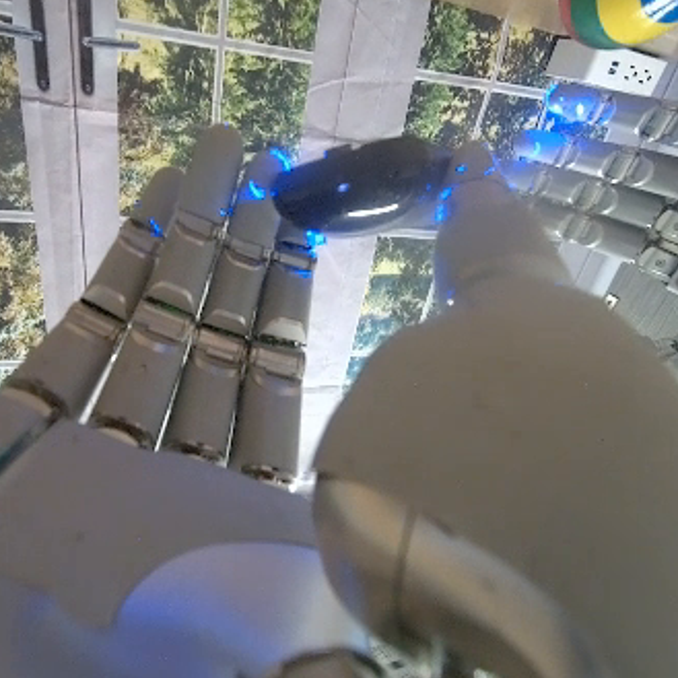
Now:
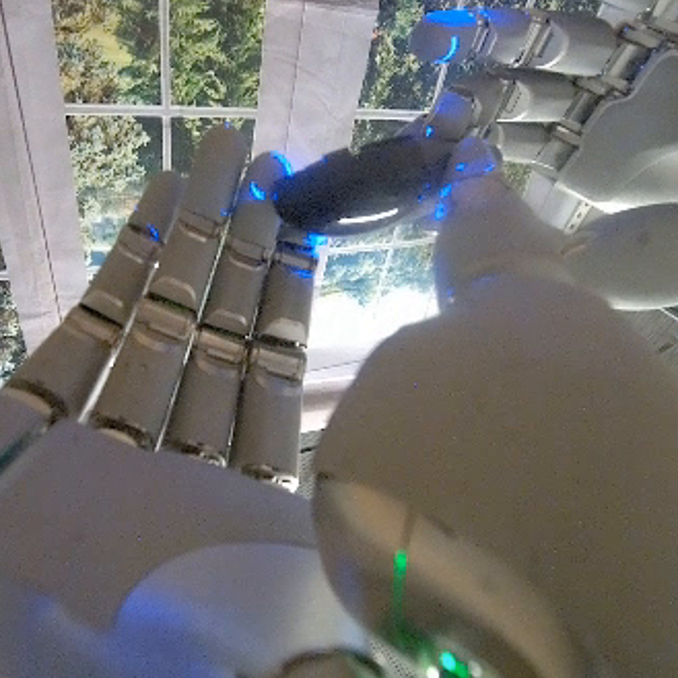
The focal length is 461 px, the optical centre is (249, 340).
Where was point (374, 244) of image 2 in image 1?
hidden
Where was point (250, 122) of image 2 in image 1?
hidden
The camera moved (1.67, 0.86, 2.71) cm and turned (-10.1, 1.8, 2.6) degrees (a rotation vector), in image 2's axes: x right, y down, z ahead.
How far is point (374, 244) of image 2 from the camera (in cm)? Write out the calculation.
Same point in image 1: hidden, so can't triangulate
Depth ≈ 77.4 cm
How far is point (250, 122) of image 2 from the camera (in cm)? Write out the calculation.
Same point in image 1: hidden, so can't triangulate
Depth ≈ 58.1 cm
